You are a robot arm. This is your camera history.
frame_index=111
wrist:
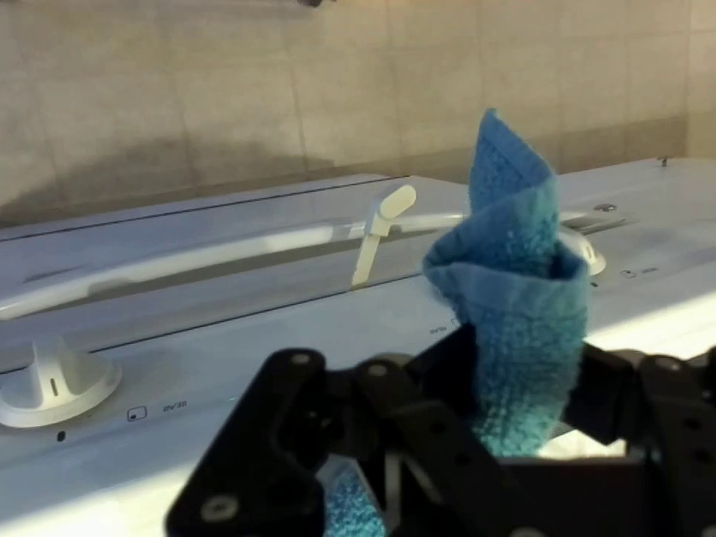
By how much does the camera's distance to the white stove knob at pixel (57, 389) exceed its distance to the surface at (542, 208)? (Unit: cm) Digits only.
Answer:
13.7
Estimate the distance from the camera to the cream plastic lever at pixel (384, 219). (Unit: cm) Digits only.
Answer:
38.0
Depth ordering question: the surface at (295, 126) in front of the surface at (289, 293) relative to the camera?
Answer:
no
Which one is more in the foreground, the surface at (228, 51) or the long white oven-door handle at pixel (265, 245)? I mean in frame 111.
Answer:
long white oven-door handle at pixel (265, 245)
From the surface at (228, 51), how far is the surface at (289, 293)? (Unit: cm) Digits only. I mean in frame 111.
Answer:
84.6
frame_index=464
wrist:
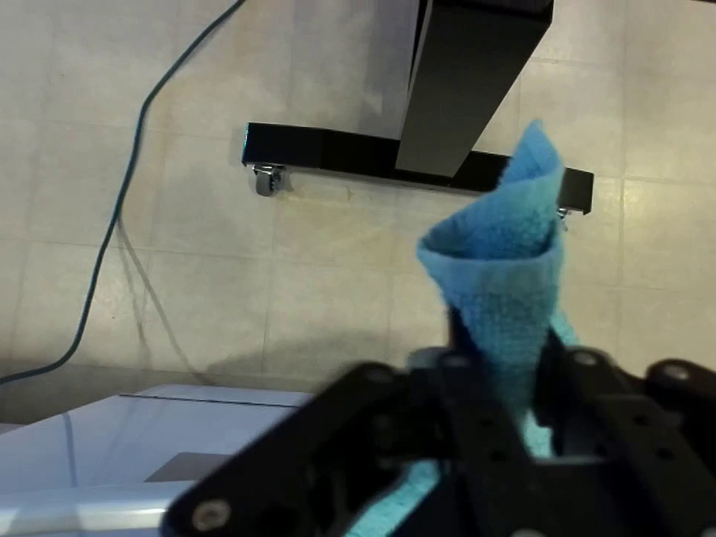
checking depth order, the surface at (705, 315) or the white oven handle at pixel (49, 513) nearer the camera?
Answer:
white oven handle at pixel (49, 513)
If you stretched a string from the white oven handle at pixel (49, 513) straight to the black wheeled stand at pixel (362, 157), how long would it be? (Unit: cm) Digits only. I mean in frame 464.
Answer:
75.7
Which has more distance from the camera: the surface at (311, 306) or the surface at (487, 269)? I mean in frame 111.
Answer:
surface at (311, 306)
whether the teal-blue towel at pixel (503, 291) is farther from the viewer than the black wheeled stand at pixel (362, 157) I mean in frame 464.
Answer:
no
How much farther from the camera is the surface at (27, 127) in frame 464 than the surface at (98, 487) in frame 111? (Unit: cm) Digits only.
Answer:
87.1
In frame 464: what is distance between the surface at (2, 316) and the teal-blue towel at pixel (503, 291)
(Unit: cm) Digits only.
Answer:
118.6
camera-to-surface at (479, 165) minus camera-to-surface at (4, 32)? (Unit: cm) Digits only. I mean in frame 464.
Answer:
-20.0
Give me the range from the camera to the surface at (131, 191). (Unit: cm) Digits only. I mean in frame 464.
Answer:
110.4
